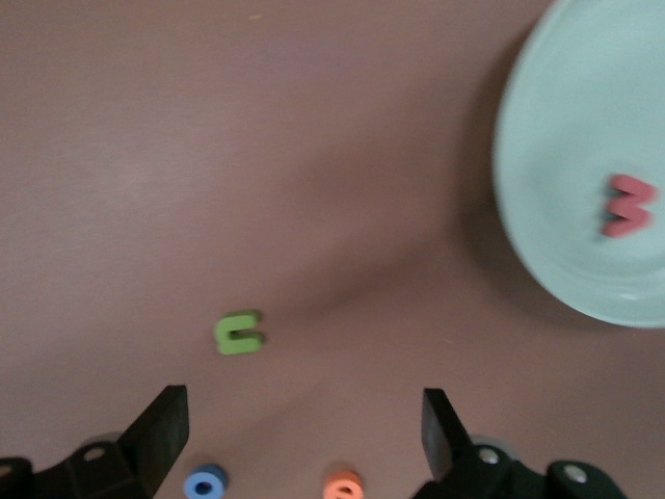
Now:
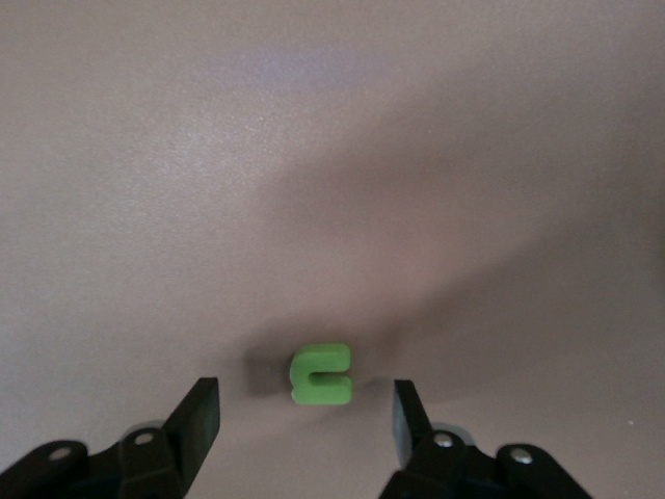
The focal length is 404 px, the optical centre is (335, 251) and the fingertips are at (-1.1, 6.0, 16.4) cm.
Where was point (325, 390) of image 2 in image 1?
[241, 343]
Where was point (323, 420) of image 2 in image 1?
[241, 364]
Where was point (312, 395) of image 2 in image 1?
[231, 347]
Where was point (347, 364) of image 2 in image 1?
[254, 323]
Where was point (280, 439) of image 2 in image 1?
[212, 381]
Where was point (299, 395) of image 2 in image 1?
[222, 348]
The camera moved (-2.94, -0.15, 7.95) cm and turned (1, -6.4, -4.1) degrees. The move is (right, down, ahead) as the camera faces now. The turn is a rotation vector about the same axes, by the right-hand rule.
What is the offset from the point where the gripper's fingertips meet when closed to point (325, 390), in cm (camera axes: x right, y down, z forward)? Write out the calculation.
Same point in image 1: (241, 343)
Lens distortion: small
Corrected for the turn = (241, 343) rotated by (-1, 6.4, 4.1) degrees = (281, 343)
Shift in y = 343 - 390 = -47 px
Pixels from centre = 343 - 251 = 92 px
Depth = (focal length × move down - pixels from centre × move ahead) / shift = (404 × (-0.15) - 92 × 7.95) / (-47) = (-60.6 - 731.4) / (-47) = -792 / (-47) = 16.9 cm
Right of the camera = (x - centre x) × depth / focal length = (325 - 335) × 16.9 / 404 = -0.4 cm
Down from the camera = (y - centre y) × depth / focal length = (390 - 251) × 16.9 / 404 = 5.8 cm
From the fingertips = (right, down, depth) - fingertips = (-0.4, 5.8, 16.9) - (-1.1, 6.0, 16.4) = (0.7, -0.2, 0.5) cm
Is that point where the fingertips would close? maybe
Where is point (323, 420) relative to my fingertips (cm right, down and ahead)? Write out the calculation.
Same point in image 1: (241, 364)
Lens distortion: small
Corrected for the turn = (241, 364) rotated by (-1, 6.4, 4.1) degrees = (279, 364)
Shift in y = 364 - 420 = -56 px
Pixels from centre = 364 - 251 = 113 px
Depth = (focal length × move down - pixels from centre × move ahead) / shift = (404 × (-0.15) - 113 × 7.95) / (-56) = (-60.6 - 898.35) / (-56) = -958.95 / (-56) = 17.1 cm
Right of the camera = (x - centre x) × depth / focal length = (323 - 335) × 17.1 / 404 = -0.5 cm
Down from the camera = (y - centre y) × depth / focal length = (420 - 251) × 17.1 / 404 = 7.2 cm
From the fingertips = (right, down, depth) - fingertips = (-0.5, 7.2, 17.1) - (-1.1, 6.0, 16.4) = (0.6, 1.2, 0.7) cm
Is that point where the fingertips would close? maybe
